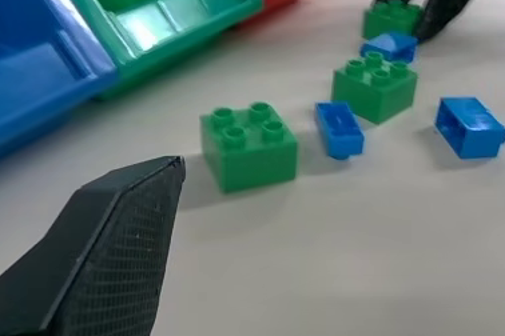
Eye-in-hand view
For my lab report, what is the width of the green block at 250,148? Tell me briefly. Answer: To grasp the green block at 250,148, the gripper must open about 3.8 cm.
